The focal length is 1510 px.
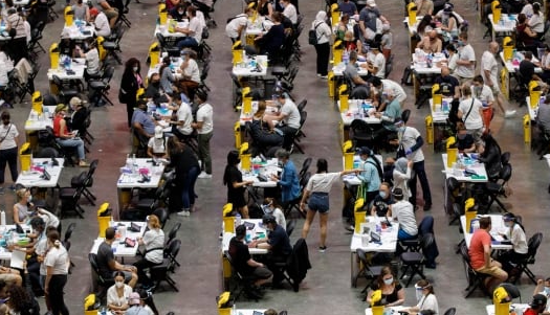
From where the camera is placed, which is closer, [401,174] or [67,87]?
[401,174]

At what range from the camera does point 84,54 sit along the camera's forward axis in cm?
3066

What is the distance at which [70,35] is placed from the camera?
32.0m

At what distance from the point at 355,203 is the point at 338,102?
5.76m

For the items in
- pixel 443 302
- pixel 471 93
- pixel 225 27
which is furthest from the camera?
pixel 225 27

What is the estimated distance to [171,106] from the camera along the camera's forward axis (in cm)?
2780

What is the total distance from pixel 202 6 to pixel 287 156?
907cm

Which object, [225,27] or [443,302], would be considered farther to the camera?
[225,27]

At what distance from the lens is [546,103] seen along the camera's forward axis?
90.9 feet

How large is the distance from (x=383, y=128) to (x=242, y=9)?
9100 millimetres

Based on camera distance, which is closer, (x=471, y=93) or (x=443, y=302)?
(x=443, y=302)

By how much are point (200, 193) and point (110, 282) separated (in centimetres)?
430

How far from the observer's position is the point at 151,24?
35128 mm

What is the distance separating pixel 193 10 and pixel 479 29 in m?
6.79

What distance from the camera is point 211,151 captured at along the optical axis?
94.2ft

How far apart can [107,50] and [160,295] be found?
9.97 meters

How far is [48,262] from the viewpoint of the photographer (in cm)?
2227

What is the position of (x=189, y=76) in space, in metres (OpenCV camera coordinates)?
(-1.67, -1.57, 29.45)

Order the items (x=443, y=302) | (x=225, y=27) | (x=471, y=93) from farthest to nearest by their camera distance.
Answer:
(x=225, y=27) → (x=471, y=93) → (x=443, y=302)

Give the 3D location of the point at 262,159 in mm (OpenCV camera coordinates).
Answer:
(-217, 36, 26144)

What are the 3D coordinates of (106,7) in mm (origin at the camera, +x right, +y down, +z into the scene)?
(-3739, -3322, 33653)

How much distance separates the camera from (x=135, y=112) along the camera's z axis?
27479 mm

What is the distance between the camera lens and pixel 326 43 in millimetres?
31241
